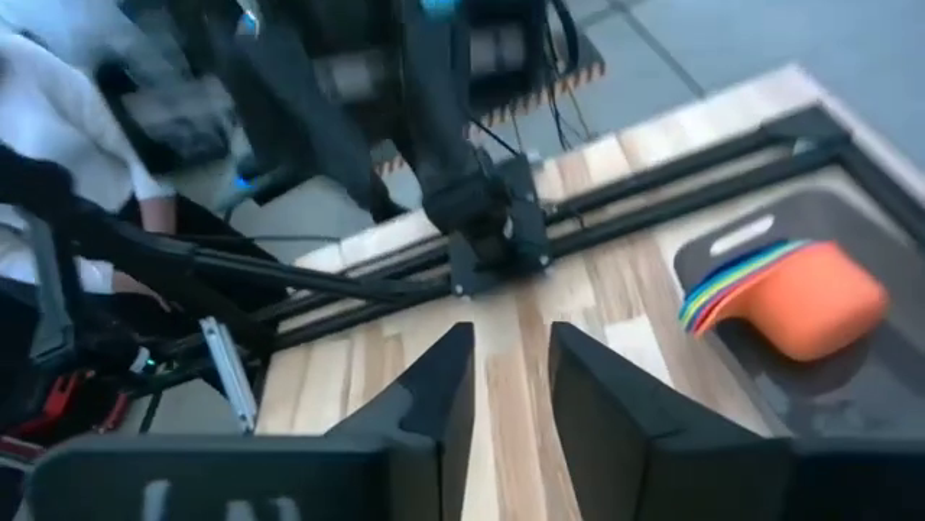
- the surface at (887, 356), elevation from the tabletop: 0.0 centimetres.
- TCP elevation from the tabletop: 32.9 centimetres.
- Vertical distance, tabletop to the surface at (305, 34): 37.0 centimetres.
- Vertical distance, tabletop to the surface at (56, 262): 26.8 centimetres.
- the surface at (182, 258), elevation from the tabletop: 19.7 centimetres.
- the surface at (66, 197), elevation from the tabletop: 30.6 centimetres.
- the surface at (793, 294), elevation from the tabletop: 8.2 centimetres.
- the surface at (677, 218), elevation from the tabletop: 0.0 centimetres.
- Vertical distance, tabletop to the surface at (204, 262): 18.2 centimetres.
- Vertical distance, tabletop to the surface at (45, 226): 29.8 centimetres.
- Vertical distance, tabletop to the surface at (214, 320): 10.0 centimetres.
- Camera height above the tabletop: 42.1 centimetres.
